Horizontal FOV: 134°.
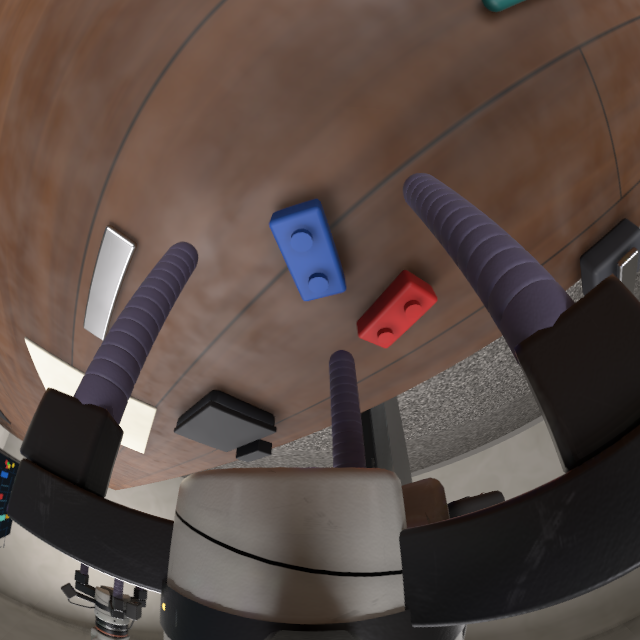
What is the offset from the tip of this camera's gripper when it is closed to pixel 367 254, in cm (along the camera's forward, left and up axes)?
(3.4, -3.5, 1.8)

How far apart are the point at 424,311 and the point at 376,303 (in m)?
0.035

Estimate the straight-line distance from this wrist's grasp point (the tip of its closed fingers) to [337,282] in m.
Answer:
0.031

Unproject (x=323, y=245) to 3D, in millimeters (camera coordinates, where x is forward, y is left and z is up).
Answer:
(148, -2, 42)

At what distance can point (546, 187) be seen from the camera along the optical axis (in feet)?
0.420

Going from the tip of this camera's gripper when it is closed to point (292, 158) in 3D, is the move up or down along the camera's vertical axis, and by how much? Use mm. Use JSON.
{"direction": "up", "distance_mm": 63}

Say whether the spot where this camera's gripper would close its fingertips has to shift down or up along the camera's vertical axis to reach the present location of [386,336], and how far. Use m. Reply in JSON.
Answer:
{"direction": "down", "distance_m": 0.036}

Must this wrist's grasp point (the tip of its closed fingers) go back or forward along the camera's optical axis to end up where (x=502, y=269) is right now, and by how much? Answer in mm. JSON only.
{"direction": "back", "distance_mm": 92}

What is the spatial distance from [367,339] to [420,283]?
0.058 metres

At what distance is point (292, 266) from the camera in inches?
6.20

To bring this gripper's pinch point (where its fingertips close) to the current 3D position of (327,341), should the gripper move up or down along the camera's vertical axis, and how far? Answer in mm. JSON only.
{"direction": "down", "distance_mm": 43}

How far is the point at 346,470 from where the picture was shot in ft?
0.129

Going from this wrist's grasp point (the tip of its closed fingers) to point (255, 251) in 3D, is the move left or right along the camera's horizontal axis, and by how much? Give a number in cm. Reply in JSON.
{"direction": "left", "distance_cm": 3.8}

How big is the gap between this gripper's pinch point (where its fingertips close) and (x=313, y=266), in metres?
0.020

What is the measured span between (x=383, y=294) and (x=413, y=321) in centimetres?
3.0

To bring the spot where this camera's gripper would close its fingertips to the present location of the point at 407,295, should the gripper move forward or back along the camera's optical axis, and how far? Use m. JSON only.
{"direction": "forward", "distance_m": 0.034}

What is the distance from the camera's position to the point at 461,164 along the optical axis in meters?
0.127

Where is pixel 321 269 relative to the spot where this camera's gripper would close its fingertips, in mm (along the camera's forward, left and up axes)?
(21, -5, 5)

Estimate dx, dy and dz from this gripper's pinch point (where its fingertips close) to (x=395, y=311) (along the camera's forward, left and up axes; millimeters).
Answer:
(44, -56, -19)

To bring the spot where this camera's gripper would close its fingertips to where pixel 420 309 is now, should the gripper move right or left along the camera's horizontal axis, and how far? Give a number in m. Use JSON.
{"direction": "right", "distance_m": 0.071}
